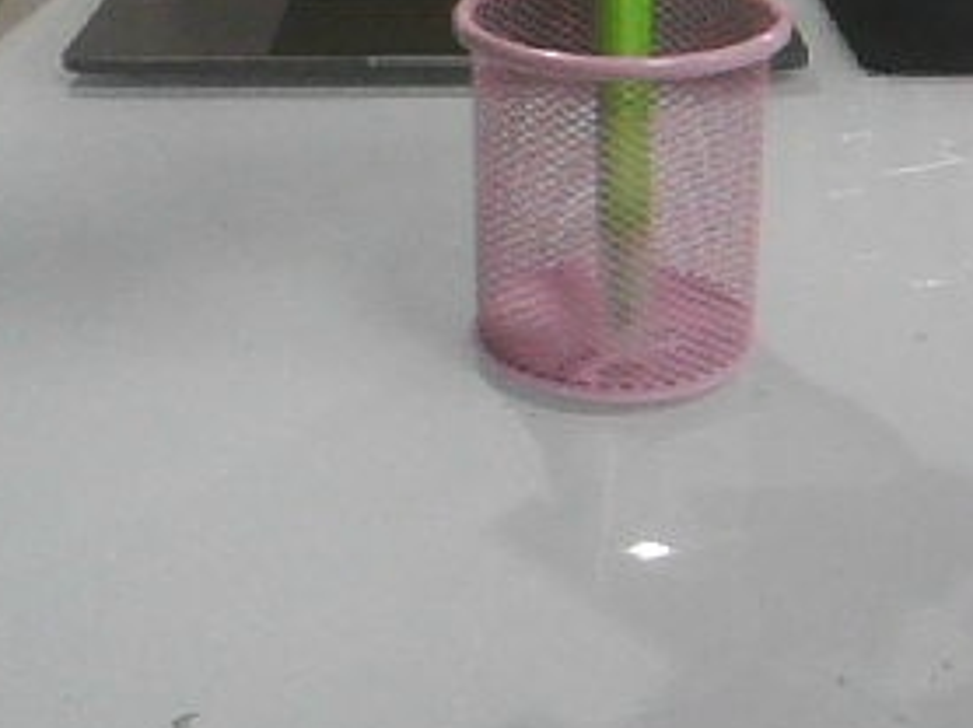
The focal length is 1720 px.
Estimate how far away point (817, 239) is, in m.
0.56
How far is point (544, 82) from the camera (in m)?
0.43
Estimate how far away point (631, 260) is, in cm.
44.3
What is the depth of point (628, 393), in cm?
45.8
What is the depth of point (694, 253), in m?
0.45
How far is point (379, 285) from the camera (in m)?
0.54
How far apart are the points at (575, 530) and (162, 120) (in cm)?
31.9
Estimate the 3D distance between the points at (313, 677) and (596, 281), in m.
0.13
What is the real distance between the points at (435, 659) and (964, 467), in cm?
15.2
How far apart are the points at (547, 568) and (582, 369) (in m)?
0.07
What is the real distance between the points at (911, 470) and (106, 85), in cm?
39.0
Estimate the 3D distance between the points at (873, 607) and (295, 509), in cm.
14.0
